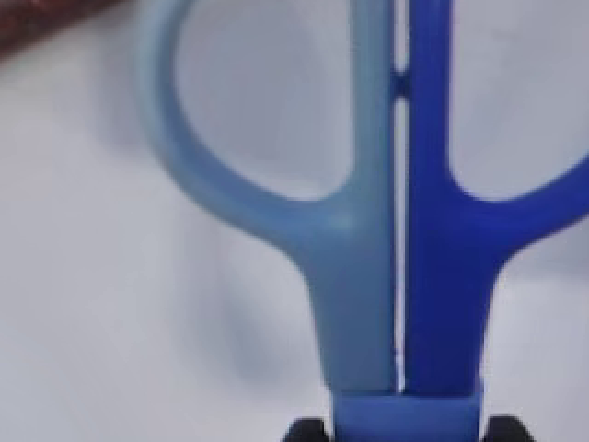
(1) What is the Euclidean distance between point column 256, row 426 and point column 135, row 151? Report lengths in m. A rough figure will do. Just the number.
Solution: 0.06
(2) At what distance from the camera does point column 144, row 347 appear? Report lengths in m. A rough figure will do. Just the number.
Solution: 0.18
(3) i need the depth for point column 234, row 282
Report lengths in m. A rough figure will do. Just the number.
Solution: 0.18
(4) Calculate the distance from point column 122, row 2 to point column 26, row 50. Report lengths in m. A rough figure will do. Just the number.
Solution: 0.02
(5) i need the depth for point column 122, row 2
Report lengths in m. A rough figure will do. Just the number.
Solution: 0.17
